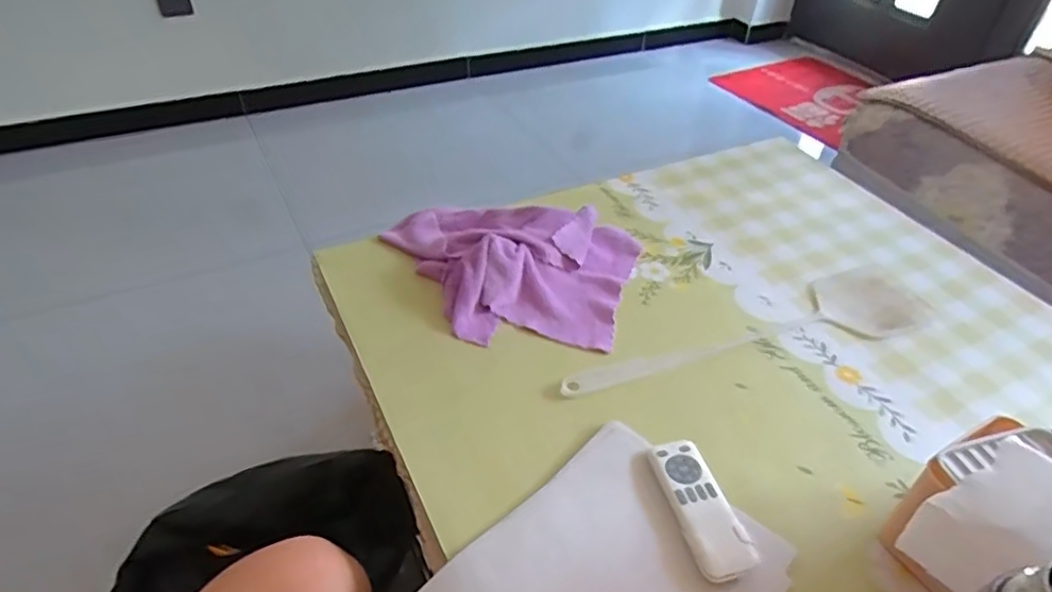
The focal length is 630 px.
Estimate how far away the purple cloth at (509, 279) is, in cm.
72.8
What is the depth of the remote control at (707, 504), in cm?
52.7
